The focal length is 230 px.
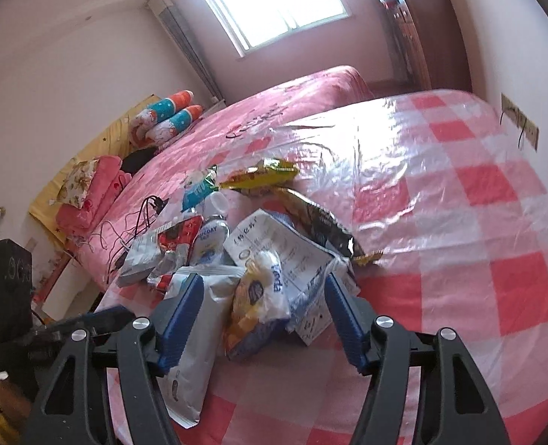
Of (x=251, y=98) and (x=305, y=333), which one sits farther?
(x=251, y=98)

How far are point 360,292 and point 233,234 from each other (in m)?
0.135

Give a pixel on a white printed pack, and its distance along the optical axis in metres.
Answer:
(286,247), 0.177 metres

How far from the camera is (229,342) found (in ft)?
0.478

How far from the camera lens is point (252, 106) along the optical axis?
52.54 inches

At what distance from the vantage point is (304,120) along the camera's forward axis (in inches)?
17.33

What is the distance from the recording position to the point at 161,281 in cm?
23.1

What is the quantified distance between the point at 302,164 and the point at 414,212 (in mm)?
178

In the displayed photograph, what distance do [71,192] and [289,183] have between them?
1723 millimetres

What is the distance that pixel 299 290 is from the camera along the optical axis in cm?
14.3

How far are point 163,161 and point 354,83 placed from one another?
1.315m

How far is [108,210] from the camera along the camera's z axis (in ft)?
4.515

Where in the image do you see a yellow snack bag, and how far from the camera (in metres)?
[253, 300], 0.140 metres

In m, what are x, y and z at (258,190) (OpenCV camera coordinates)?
(-0.020, -0.040, 0.292)

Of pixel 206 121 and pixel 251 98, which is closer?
pixel 251 98

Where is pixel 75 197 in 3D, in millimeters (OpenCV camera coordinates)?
(-1398, -170, 1180)

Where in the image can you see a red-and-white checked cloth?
[490,203]

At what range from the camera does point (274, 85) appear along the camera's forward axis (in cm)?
242.2

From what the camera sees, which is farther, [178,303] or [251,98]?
[251,98]

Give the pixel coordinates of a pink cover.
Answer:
[264, 101]

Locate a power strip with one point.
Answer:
(160,205)

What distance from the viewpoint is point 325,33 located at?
1749mm
